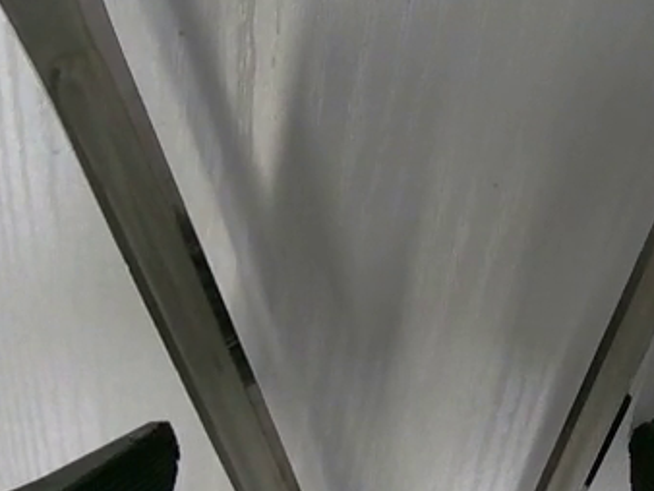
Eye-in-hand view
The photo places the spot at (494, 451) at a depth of 14.9 centimeters.
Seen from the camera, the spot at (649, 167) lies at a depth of 12.0 centimeters.
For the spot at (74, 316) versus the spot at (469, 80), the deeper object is the spot at (74, 316).
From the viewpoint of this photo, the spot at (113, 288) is 15.8 centimeters away.
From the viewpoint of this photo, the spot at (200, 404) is 16.4 centimeters away.
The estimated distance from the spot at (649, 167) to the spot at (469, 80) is 3.2 centimeters.
